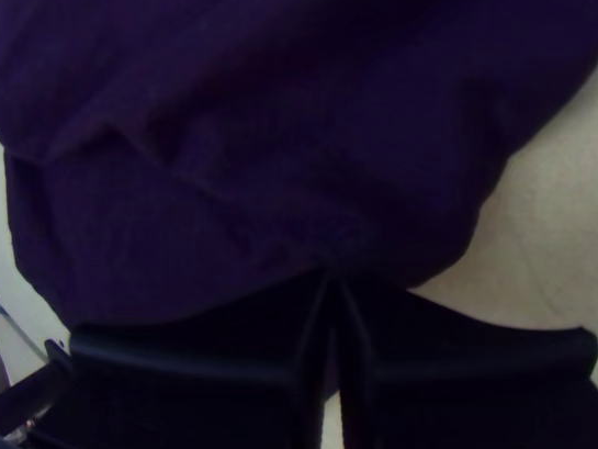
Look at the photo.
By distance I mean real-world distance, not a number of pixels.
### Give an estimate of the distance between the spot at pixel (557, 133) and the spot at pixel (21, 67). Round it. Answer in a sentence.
The straight-line distance between the spot at pixel (557, 133) and the spot at pixel (21, 67) is 0.22m.

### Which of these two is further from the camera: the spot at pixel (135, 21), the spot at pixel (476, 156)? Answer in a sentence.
Out of the spot at pixel (135, 21) and the spot at pixel (476, 156), the one further from the camera is the spot at pixel (135, 21).

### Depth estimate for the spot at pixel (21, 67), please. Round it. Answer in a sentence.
The estimated depth of the spot at pixel (21, 67) from the camera is 0.14m.

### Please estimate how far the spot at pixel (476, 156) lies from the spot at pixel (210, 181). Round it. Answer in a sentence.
The spot at pixel (476, 156) and the spot at pixel (210, 181) sit about 0.08m from each other.

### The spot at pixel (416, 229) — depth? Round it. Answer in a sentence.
The spot at pixel (416, 229) lies at roughly 0.10m from the camera.

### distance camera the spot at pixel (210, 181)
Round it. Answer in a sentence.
The depth at the spot at pixel (210, 181) is 0.12m.

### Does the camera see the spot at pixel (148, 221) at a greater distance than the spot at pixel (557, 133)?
yes

